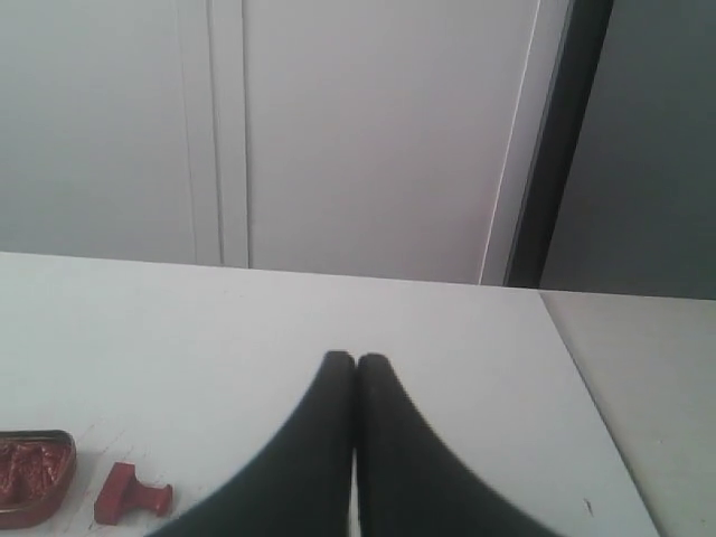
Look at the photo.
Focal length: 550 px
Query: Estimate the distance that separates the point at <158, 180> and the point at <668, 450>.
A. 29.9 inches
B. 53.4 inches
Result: A.
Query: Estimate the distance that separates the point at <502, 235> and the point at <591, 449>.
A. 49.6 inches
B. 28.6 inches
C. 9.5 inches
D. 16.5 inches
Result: D.
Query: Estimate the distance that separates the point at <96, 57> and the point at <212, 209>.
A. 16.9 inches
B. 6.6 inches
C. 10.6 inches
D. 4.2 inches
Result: C.
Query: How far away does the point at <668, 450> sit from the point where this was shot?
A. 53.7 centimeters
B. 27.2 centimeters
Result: A.
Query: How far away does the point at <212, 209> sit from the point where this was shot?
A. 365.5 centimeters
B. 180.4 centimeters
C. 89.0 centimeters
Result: C.
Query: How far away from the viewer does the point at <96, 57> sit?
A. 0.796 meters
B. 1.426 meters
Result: A.
